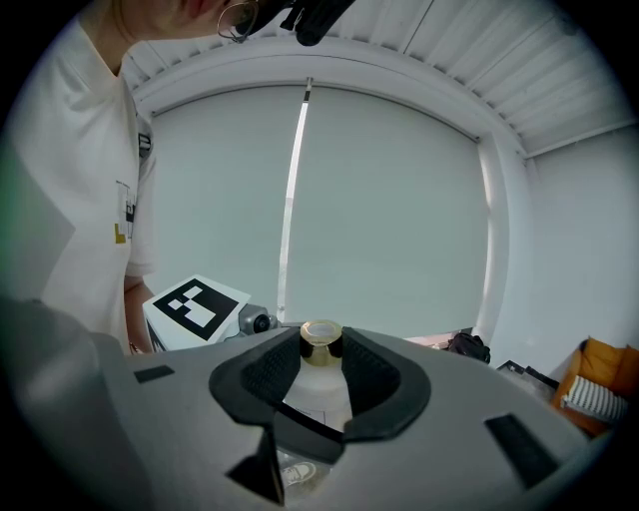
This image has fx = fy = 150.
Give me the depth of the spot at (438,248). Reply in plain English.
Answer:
The camera is separated from the spot at (438,248) by 95.5 cm.
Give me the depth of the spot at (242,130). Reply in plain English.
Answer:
The camera is separated from the spot at (242,130) by 84.7 cm.
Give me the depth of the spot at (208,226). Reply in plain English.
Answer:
The camera is separated from the spot at (208,226) by 87.1 cm.
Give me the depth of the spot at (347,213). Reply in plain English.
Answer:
The camera is separated from the spot at (347,213) by 92.0 cm.
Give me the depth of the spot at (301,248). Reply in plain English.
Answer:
The camera is separated from the spot at (301,248) by 91.5 cm.
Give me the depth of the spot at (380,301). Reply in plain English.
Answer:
The camera is separated from the spot at (380,301) by 94.8 cm.
